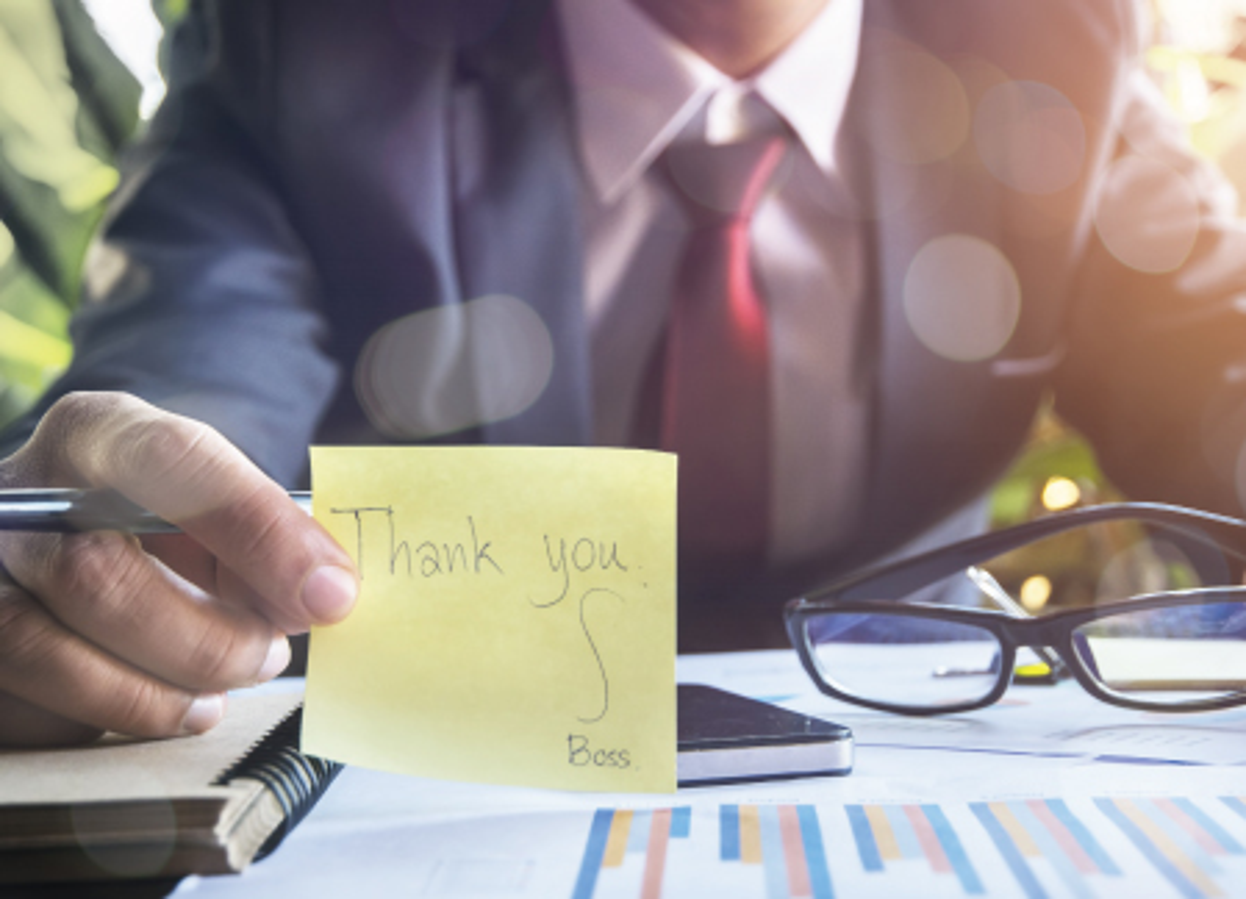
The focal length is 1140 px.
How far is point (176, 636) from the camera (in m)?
0.237
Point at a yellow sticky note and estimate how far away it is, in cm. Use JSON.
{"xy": [500, 617], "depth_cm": 22.2}
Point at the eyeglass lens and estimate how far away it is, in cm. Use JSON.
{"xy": [906, 658], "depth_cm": 35.5}
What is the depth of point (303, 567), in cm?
22.3
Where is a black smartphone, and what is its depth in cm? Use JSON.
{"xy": [753, 739], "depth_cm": 23.4}
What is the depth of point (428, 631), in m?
0.224
